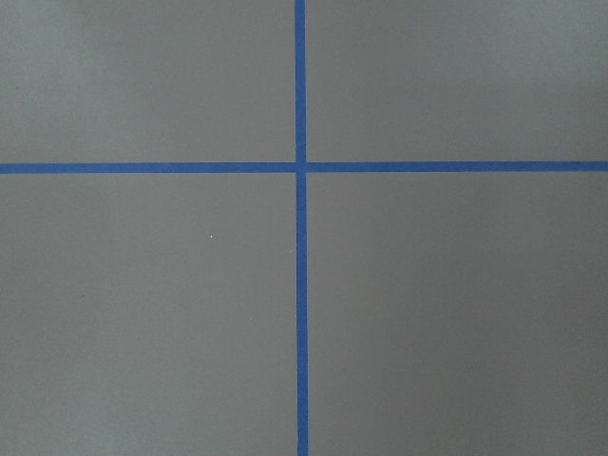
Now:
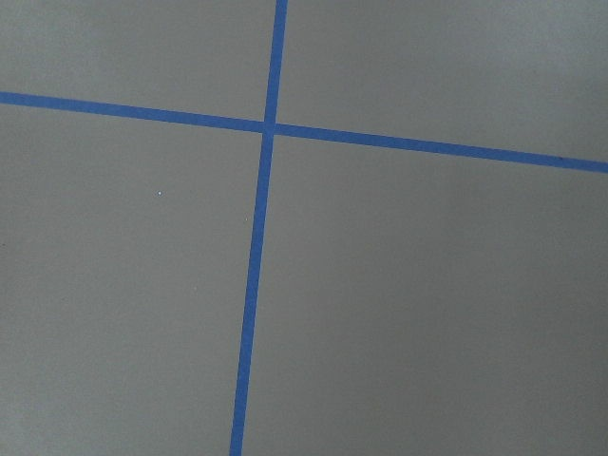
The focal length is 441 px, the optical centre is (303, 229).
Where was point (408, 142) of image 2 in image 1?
[430, 164]
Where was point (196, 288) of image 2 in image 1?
[251, 318]
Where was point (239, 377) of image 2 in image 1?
[299, 396]
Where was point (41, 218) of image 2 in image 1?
[111, 270]
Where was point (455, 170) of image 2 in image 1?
[478, 185]
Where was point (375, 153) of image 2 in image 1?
[401, 178]
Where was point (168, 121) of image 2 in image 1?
[212, 171]
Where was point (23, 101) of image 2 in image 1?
[85, 169]
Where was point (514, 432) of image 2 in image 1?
[562, 426]
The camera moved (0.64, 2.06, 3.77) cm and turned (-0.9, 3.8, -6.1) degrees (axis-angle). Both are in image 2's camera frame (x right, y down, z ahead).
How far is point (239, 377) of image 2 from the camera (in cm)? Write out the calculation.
Match in image 1: (299, 396)
Lens distortion: small
With the camera's turn undone = (299, 396) rotated by (0.9, -3.8, 6.1) degrees = (252, 386)
Disparity in x = 252 - 239 = 13 px
Pixels from centre = 252 - 303 = -51 px
Depth = (focal length · move right - pixels from centre · move ahead) / disparity = (441 · 0.64 - (-51) · 3.77) / 13 = (282.24 - (-192.27)) / 13 = 474.51 / 13 = 36.5 cm
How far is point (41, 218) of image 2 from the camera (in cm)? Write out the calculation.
Match in image 1: (111, 270)
Lens distortion: small
With the camera's turn undone = (111, 270) rotated by (0.9, -3.8, 6.1) degrees = (72, 241)
Disparity in x = 72 - 41 = 31 px
Pixels from centre = 72 - 303 = -231 px
Depth = (focal length · move right - pixels from centre · move ahead) / disparity = (441 · 0.64 - (-231) · 3.77) / 31 = (282.24 - (-870.87)) / 31 = 1153.11 / 31 = 37.2 cm
